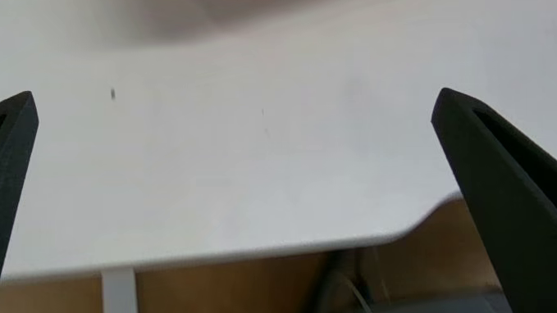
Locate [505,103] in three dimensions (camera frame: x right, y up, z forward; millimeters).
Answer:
(164, 40, 412)

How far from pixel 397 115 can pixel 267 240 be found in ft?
0.44

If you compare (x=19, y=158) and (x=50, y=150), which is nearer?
(x=19, y=158)

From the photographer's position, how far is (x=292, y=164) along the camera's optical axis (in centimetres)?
36.6

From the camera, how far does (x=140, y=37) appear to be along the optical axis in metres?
0.39

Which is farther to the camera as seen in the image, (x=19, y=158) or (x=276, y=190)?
(x=276, y=190)

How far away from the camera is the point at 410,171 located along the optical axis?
0.38 meters

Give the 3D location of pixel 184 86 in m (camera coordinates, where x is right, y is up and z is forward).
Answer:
(-0.069, 0.051, 0.379)

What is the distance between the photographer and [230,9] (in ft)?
1.35

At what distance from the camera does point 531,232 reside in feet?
0.31

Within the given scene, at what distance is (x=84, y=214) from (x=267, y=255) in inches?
4.75

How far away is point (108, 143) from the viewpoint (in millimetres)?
352

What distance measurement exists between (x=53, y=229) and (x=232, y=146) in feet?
0.43

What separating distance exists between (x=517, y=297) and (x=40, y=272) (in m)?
0.29

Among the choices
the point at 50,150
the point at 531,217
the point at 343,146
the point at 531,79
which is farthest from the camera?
the point at 531,79

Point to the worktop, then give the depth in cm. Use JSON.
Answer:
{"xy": [246, 114], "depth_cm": 37.7}

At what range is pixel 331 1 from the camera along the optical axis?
431 mm

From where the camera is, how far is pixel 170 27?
1.308ft
